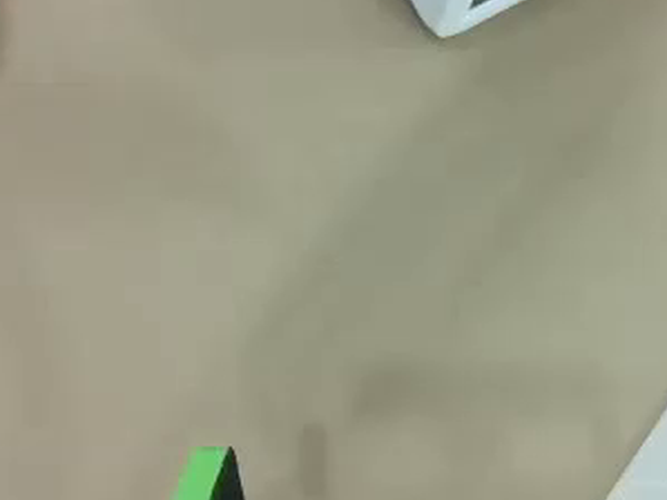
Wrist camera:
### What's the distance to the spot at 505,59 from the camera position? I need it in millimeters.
That's 278 mm.

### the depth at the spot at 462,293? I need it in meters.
I'd estimate 0.268 m.

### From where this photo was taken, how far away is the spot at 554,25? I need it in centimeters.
Its depth is about 27.9 cm.

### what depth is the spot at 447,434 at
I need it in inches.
Around 10.3 in.

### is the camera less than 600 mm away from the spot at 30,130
Yes

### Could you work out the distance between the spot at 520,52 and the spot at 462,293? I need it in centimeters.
Estimated: 8.9 cm.

